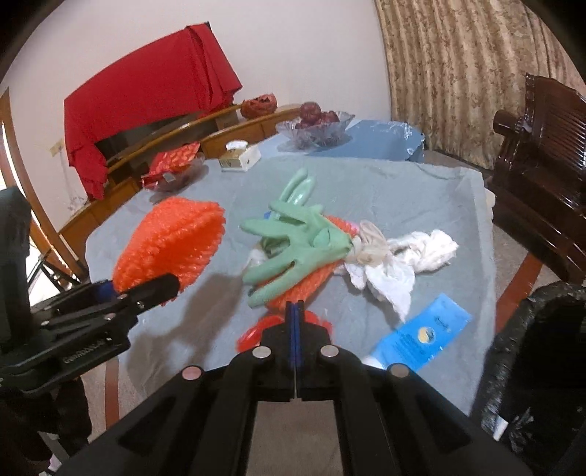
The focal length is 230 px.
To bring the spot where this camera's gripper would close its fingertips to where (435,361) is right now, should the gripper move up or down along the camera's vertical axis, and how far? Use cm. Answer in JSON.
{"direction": "down", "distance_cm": 6.4}

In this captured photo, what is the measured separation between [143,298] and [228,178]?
58.0cm

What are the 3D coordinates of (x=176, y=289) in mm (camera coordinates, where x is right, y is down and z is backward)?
(-85, 29, -146)

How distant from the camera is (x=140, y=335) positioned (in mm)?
249

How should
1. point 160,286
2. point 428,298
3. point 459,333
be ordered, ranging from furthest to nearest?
point 428,298
point 459,333
point 160,286

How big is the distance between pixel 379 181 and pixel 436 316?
11.48 inches

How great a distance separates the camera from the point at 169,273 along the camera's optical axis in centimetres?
14.4

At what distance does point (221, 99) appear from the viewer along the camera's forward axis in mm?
1060

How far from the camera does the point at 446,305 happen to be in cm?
18.6

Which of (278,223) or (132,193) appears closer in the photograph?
(278,223)

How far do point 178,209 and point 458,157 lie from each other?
2.345m

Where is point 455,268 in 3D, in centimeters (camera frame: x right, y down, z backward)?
(19.3, 2.2, -21.6)

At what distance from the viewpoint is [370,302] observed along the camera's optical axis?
0.733 feet

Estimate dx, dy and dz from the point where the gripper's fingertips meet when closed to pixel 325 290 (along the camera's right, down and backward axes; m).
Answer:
(0.035, 0.010, -0.121)

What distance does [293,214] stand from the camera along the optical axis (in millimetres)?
248

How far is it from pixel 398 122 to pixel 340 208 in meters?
0.784

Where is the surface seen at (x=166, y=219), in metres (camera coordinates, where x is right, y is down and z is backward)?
(-0.102, -0.024, -0.159)

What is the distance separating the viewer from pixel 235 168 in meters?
0.646

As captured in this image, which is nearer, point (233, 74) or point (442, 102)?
point (233, 74)

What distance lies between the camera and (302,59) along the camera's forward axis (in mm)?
1424

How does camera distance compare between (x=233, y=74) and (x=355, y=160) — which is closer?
(x=355, y=160)

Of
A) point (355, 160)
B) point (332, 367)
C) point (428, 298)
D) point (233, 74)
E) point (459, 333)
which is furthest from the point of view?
point (233, 74)

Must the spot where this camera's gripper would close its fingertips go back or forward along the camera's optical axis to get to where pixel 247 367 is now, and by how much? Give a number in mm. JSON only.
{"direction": "back", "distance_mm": 60}

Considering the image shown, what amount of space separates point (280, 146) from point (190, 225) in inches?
28.66

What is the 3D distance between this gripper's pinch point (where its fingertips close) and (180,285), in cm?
8.9

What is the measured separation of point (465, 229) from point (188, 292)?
403mm

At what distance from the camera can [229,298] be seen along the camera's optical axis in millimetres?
275
